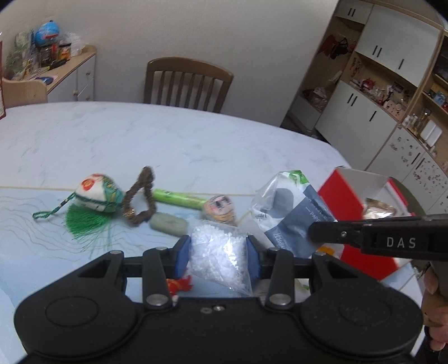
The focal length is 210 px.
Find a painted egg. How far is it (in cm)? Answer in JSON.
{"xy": [220, 209], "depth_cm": 28.9}
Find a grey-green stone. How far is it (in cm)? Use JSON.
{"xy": [168, 224], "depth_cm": 26.5}
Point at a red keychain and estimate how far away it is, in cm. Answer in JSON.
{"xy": [178, 284], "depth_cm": 21.8}
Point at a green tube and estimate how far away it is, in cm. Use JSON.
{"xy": [179, 197], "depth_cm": 30.2}
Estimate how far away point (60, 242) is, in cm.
20.7
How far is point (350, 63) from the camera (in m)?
1.863
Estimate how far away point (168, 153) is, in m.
0.389
